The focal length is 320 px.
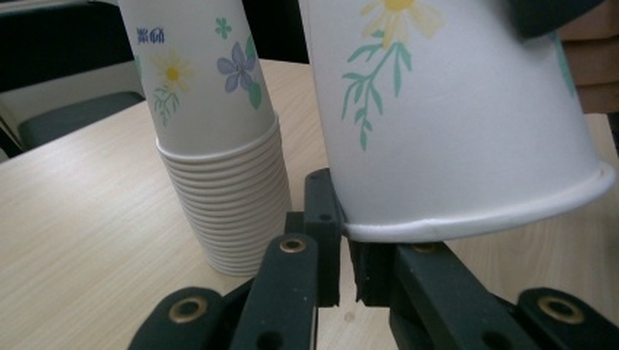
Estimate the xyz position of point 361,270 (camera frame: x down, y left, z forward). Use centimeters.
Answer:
(2.5, -1.3, 8.3)

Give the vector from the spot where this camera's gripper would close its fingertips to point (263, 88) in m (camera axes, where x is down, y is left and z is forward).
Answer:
(-0.055, 0.035, 0.060)

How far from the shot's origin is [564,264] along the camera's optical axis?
211 mm

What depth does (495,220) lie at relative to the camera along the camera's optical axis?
6.5cm

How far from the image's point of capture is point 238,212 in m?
0.19

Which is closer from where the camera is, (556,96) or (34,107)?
(556,96)

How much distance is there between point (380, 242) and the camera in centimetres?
7.6

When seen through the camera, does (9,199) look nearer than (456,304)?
No

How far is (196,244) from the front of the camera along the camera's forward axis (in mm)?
252

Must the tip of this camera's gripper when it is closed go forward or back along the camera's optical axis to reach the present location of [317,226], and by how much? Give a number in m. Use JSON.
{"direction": "back", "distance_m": 0.037}

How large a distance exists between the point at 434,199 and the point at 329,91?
0.124 ft

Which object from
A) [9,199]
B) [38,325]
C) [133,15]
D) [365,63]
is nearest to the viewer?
[365,63]

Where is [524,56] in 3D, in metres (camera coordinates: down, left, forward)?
(-0.025, -0.045, 0.066)

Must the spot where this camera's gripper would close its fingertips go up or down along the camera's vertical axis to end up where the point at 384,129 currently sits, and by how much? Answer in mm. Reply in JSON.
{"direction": "up", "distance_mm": 18}

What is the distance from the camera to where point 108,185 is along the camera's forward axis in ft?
1.07

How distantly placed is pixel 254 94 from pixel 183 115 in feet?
0.12

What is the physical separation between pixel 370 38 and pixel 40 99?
1.56 metres

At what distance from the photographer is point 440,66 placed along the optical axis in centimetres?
6.7

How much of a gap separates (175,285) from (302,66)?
1.515 feet

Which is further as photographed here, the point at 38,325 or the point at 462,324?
the point at 38,325

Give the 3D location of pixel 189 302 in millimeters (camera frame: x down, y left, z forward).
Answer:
(23, 22, 58)

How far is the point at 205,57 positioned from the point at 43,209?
0.921 ft

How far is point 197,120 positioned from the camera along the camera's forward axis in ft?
0.51

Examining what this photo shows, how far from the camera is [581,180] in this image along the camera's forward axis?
0.07 metres

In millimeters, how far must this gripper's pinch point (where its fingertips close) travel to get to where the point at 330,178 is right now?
13

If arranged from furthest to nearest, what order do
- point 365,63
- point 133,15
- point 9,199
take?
point 9,199
point 133,15
point 365,63
